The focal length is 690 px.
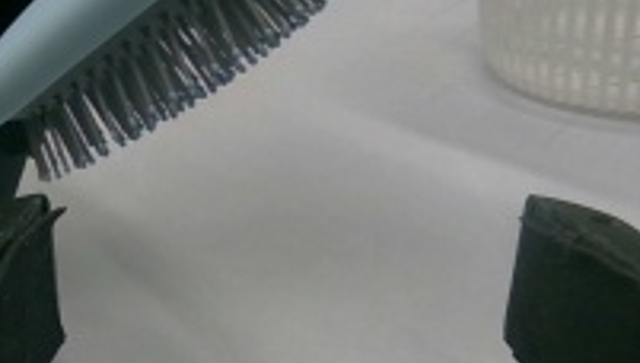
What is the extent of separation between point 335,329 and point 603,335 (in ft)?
0.430

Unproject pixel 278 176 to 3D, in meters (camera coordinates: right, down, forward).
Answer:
(-0.018, -0.002, 0.289)

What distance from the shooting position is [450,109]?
315 mm

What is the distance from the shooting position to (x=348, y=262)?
0.782 ft

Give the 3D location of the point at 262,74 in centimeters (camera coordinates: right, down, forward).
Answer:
(-3.2, -5.7, 37.6)

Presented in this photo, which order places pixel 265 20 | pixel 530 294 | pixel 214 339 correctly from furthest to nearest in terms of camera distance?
1. pixel 214 339
2. pixel 265 20
3. pixel 530 294

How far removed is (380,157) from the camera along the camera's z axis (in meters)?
0.290

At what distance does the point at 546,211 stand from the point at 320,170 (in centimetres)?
19.0

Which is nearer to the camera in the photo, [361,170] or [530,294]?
[530,294]

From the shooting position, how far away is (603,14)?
0.266m

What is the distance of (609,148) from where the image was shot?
27.3cm

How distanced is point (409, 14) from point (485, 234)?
0.684 ft

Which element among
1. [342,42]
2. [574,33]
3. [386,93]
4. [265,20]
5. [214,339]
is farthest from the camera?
[342,42]

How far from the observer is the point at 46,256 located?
0.091 metres

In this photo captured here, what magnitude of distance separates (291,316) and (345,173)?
82mm

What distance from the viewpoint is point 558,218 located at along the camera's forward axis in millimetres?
100

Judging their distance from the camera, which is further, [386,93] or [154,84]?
[386,93]

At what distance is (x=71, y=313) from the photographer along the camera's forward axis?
234 mm

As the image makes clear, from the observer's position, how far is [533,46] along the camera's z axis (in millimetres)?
294

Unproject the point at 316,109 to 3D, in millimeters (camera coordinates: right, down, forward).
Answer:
(-3, -34, 334)

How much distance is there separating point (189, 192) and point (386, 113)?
97mm

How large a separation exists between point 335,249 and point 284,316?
1.38 inches

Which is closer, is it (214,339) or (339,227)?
(214,339)
